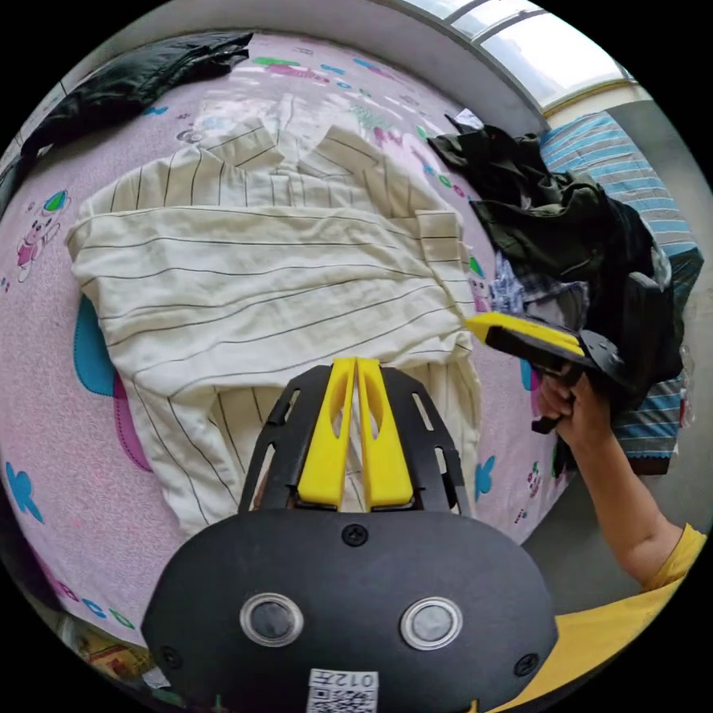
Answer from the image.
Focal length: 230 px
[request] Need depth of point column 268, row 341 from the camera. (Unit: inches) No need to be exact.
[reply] Approx. 7 in.
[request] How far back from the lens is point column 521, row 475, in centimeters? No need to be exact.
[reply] Approx. 38 cm.
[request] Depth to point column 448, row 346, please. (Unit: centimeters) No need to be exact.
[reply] Approx. 23 cm.
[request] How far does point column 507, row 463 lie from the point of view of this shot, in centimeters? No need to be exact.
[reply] Approx. 35 cm.
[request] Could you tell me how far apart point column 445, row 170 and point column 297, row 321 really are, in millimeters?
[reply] Approx. 515 mm.
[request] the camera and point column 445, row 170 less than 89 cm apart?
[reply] Yes.
